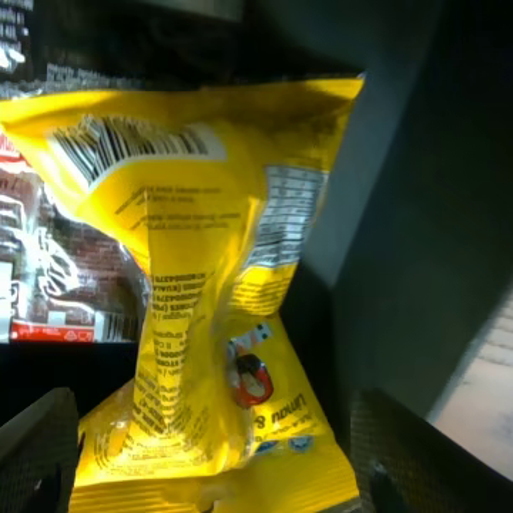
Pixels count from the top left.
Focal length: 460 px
In the wrist view, the vertical jog that puts the tool tip in line with the packet near (187, 171) is 4.1 centimetres up.
Counting only the direction the gripper points, the packet near (187, 171) is ahead of the jaw tips by 4.4 centimetres.
The side offset from the fingertips to the packet near (187, 171) works out to 0.6 centimetres to the left.
